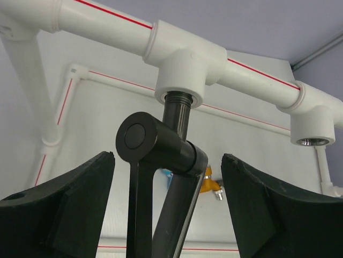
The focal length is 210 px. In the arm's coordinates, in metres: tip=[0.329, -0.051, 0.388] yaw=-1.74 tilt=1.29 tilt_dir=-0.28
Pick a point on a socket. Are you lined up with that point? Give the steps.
Socket: pixel (179, 81)
Where the gripper would land, going straight down: (167, 155)
Offset right in the picture ≈ 0.001 m
Offset up in the picture ≈ 0.049 m
Picture right, in the arm's axes = (cos(yaw), sin(yaw)) = (cos(-1.74), sin(-1.74)) = (-0.168, -0.986)
Picture up, in the arm's axes = (-sin(yaw), cos(yaw)) = (0.986, -0.168)
Move = offset right * picture right + offset up * picture up = 0.001 * (-0.168, -0.986) + 0.049 * (0.986, -0.168) = (0.048, -0.009) m
Target = tip + move = (0.329, -0.051) + (0.048, -0.009) = (0.377, -0.060) m
Length of the move = sqrt(0.048^2 + (-0.009)^2) = 0.049 m
Lined up (within 0.02 m)? 0.049 >= 0.02, so no
